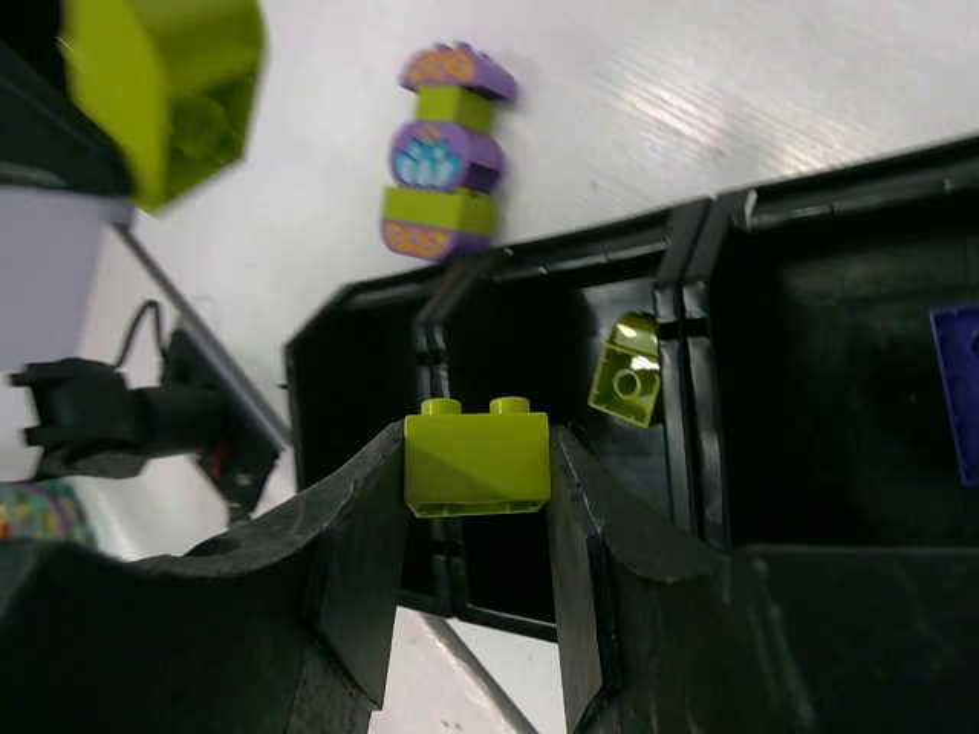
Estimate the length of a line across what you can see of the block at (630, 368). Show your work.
Real span: about 5.0 cm
Edge pixels: (617, 416), (646, 313)
Apparent span = sqrt((646 - 617)^2 + (416 - 313)^2) = 107 px
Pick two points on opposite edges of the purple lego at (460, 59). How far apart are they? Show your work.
Real span: about 2.2 cm
Edge pixels: (458, 84), (462, 43)
Apparent span = sqrt((462 - 458)^2 + (84 - 43)^2) = 41 px
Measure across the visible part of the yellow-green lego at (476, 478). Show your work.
Real span: about 2.2 cm
Edge pixels: (475, 415), (478, 515)
Apparent span = sqrt((478 - 475)^2 + (515 - 415)^2) = 100 px
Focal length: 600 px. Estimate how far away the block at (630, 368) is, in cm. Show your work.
Depth = focal length * real span / apparent span = 600 * 5.0 / 107 = 28.0 cm
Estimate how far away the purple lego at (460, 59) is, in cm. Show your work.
Depth = focal length * real span / apparent span = 600 * 2.2 / 41 = 32.2 cm
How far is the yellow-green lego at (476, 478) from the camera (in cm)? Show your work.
Depth = focal length * real span / apparent span = 600 * 2.2 / 100 = 13.2 cm
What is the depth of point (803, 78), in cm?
24.8
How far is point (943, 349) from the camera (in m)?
0.216
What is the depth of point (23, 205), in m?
0.615
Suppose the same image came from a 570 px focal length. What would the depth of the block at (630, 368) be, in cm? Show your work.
Depth = focal length * real span / apparent span = 570 * 5.0 / 107 = 26.6 cm
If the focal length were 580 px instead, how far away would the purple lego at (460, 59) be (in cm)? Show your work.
Depth = focal length * real span / apparent span = 580 * 2.2 / 41 = 31.1 cm
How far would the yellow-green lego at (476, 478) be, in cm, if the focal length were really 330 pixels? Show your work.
Depth = focal length * real span / apparent span = 330 * 2.2 / 100 = 7.3 cm
